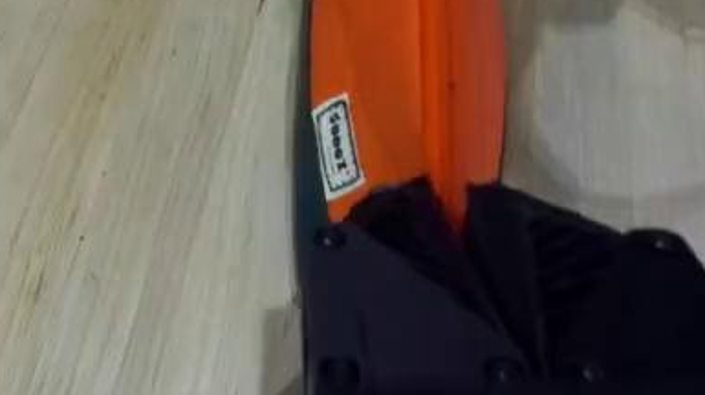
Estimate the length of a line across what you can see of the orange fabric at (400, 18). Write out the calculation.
Real size ≈ 7.0 cm
Edges: (314, 18), (500, 18)
Size in pixels = 500 - 314 = 186 px
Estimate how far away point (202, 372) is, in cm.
25.1
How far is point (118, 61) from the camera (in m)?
0.310
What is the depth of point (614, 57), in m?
0.327
